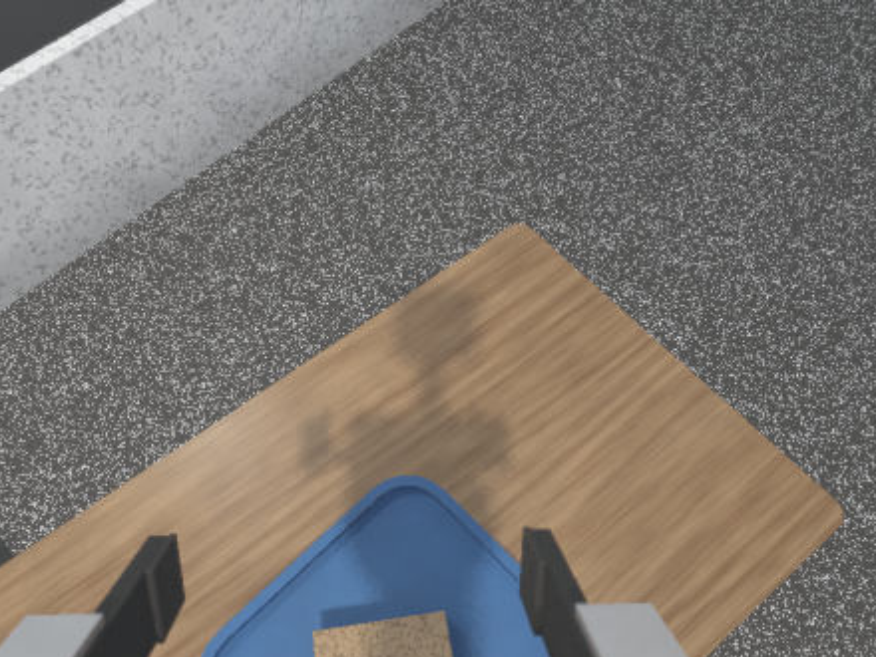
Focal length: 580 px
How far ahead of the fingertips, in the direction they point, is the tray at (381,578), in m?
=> ~0.234 m.
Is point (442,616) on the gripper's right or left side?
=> Right.
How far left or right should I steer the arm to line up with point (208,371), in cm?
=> 14.6 cm left.
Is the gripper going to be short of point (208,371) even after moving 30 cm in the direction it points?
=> Yes.
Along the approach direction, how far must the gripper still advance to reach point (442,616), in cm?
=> ~18.4 cm.
